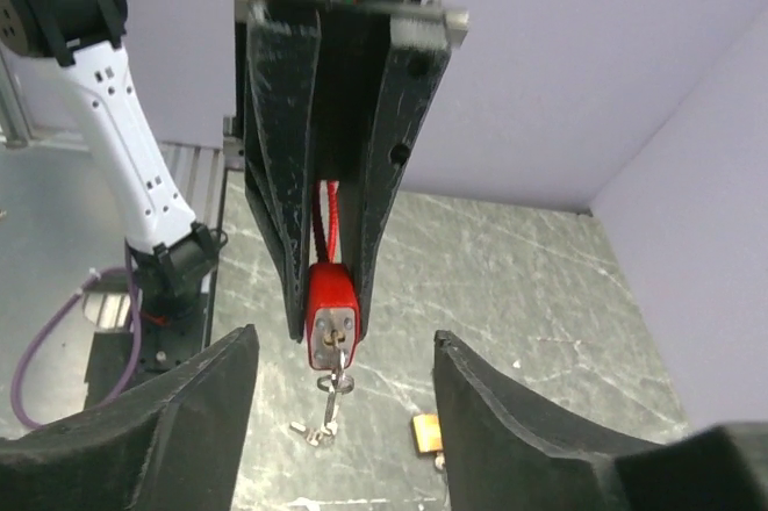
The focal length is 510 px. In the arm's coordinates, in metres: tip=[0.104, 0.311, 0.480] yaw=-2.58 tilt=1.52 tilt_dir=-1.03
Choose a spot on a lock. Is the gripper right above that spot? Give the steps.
Lock: pixel (334, 308)
Going straight down, the gripper lands: below the picture
Error right in the picture ≈ 0.002 m
Error up in the picture ≈ 0.029 m
Picture right, in the arm's axes = (cos(yaw), sin(yaw)) = (cos(-2.58), sin(-2.58)) = (-0.846, -0.533)
Picture up, in the arm's axes = (-sin(yaw), cos(yaw)) = (0.533, -0.846)
Move = error right × picture right + error up × picture up = 0.002 × (-0.846, -0.533) + 0.029 × (0.533, -0.846) = (0.014, -0.026) m
Goal = tip + move = (0.104, 0.311) + (0.014, -0.026) = (0.118, 0.285) m
Distance to move = √(0.014² + (-0.026)²) = 0.030 m
Lined up (within 0.02 m)? 0.030 ≥ 0.02, so no
